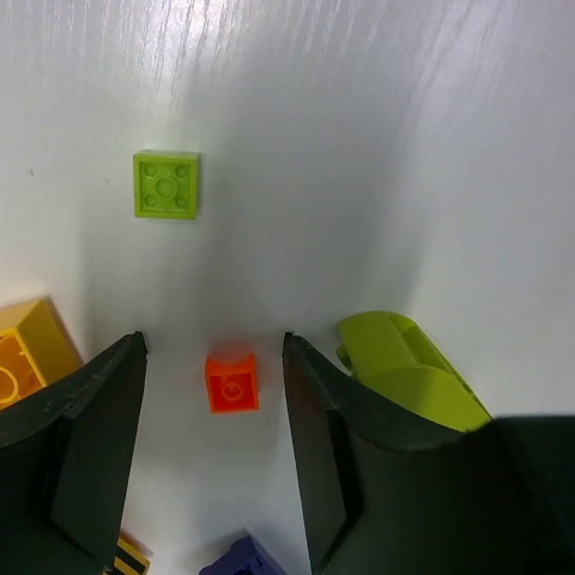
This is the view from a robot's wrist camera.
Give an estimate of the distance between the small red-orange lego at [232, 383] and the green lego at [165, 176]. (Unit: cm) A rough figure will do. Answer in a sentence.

The green lego at [165, 176] lies at a distance from the small red-orange lego at [232, 383] of about 7 centimetres.

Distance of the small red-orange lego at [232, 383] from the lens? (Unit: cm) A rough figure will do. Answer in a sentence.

From where the picture was taken, the small red-orange lego at [232, 383] is about 15 centimetres away.

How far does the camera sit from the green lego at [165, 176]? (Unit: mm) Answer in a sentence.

In camera coordinates, the green lego at [165, 176] has a depth of 118 millimetres.

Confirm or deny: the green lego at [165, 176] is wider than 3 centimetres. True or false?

False.

